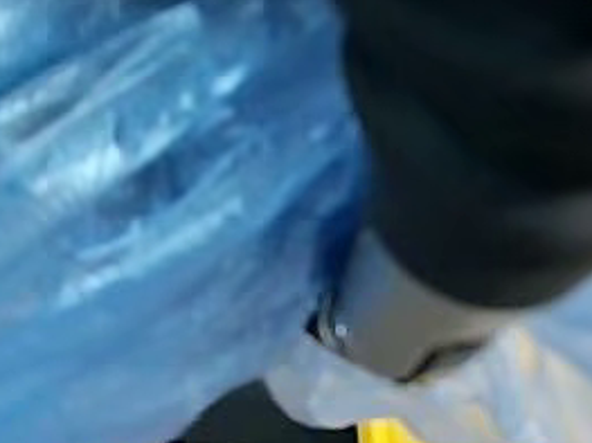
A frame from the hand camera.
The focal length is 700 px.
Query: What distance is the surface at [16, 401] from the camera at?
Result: The surface at [16, 401] has a depth from the camera of 4.3 in.
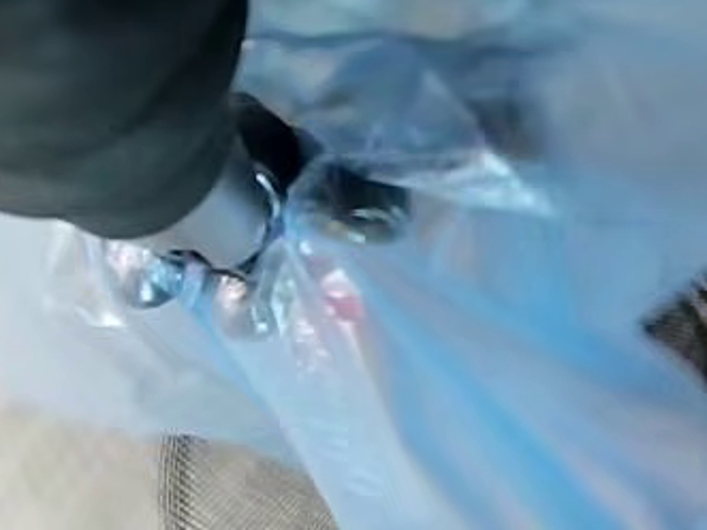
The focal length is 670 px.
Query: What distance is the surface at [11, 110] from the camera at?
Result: The surface at [11, 110] has a depth from the camera of 2.5 in.
